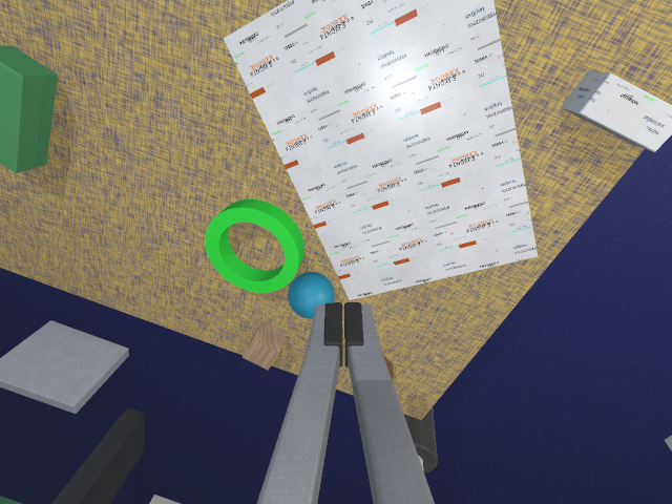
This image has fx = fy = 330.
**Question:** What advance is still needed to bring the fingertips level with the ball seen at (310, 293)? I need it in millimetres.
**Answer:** Around 158 millimetres forward.

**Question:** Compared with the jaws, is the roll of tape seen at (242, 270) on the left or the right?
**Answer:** Left, as far as I can tell.

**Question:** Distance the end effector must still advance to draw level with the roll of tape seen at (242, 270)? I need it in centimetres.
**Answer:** Something like 20.3 centimetres.

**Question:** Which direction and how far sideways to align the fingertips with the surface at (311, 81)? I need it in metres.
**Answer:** I'd say 0.027 metres left.

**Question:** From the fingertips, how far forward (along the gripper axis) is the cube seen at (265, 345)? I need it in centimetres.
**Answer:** 15.7 centimetres in the pointing direction.

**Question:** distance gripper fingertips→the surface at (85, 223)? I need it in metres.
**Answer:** Looks like 0.438 metres.

